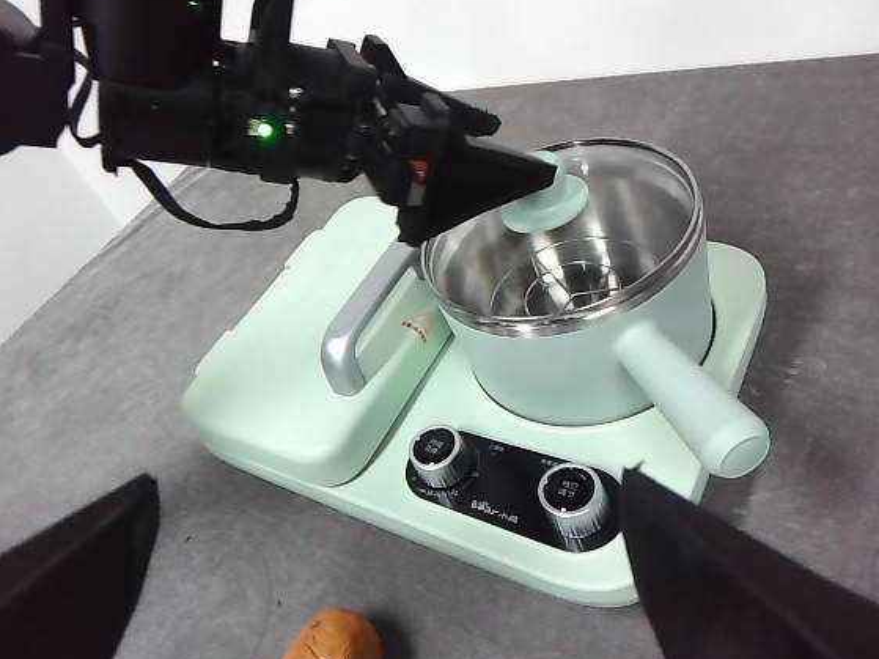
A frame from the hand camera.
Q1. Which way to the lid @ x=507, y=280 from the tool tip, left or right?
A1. Right.

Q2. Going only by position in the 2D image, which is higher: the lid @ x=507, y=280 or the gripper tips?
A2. The lid @ x=507, y=280.

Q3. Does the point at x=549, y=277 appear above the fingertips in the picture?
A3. Yes.

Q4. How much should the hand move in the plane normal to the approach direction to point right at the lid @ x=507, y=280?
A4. 72 millimetres to the right, then 58 millimetres down.

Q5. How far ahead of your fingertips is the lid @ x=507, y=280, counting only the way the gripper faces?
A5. 306 millimetres.

